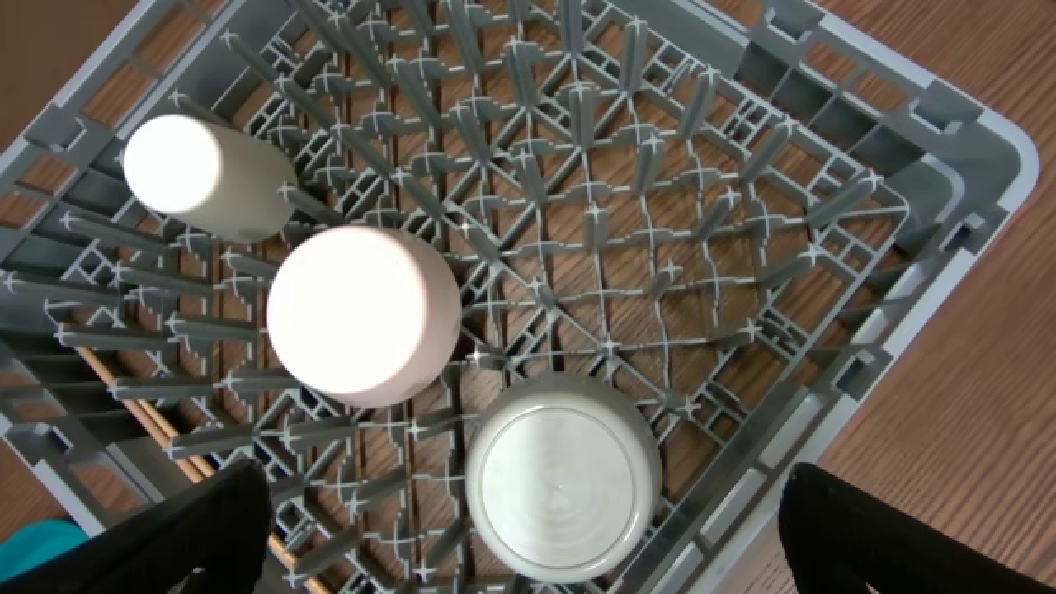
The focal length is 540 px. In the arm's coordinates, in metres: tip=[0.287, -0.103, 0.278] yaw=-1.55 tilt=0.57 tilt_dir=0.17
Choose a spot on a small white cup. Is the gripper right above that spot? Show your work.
Small white cup: pixel (207, 174)
Where the gripper would land: (559, 409)
Error right in the image ≈ -0.200 m
Error up in the image ≈ 0.129 m
Image right, in the arm's axes = (cos(yaw), sin(yaw)) = (cos(-1.55), sin(-1.55)) = (0.021, -1.000)
Image up, in the arm's axes = (-sin(yaw), cos(yaw)) = (1.000, 0.021)
Move = error right * image right + error up * image up = -0.200 * (0.021, -1.000) + 0.129 * (1.000, 0.021) = (0.125, 0.203) m
Target = tip + move = (0.287, -0.103) + (0.125, 0.203) = (0.412, 0.100) m
Distance to move = sqrt(0.125^2 + 0.203^2) = 0.238 m
Lined up (within 0.02 m)? 0.238 >= 0.02, so no
